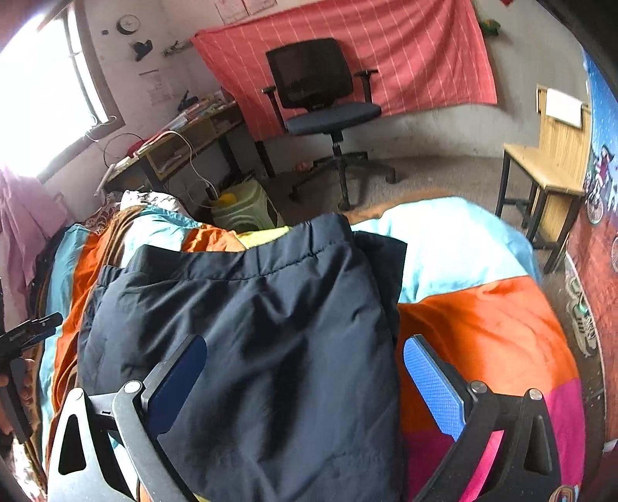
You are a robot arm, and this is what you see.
From the viewpoint of this photo, point <203, 156> is 1.5 m away.
Along the optical axis, point <238, 134> is offset behind point <280, 265> by 1.4 m.
Of point <262, 121> and point <373, 254>, the shallower in depth is point <373, 254>.
